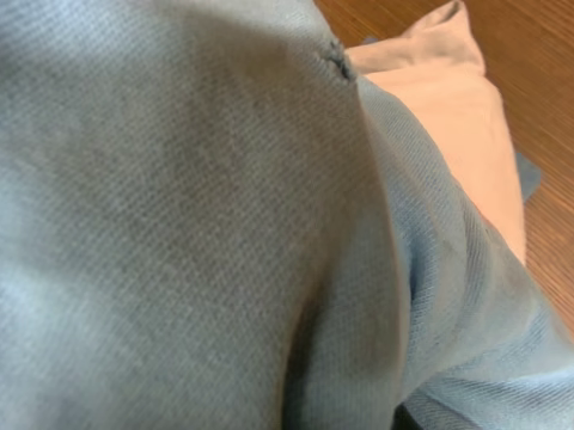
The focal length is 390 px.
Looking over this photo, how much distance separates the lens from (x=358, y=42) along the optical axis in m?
0.39

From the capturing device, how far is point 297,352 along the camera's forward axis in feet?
0.19

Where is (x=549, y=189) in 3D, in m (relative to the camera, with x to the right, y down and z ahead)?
(0.241, -0.024, 0.340)

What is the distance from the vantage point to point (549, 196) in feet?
1.11

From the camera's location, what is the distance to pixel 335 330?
0.06 m

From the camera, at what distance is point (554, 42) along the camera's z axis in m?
0.36

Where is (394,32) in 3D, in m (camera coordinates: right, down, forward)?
(0.110, -0.187, 0.390)

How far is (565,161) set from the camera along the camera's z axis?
0.34 meters

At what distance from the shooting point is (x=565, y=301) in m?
0.32

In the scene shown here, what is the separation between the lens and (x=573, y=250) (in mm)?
328

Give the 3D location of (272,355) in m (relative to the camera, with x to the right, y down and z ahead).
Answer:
(-0.002, 0.019, 0.052)

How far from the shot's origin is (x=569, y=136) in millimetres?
344

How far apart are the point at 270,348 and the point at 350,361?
0.01 metres
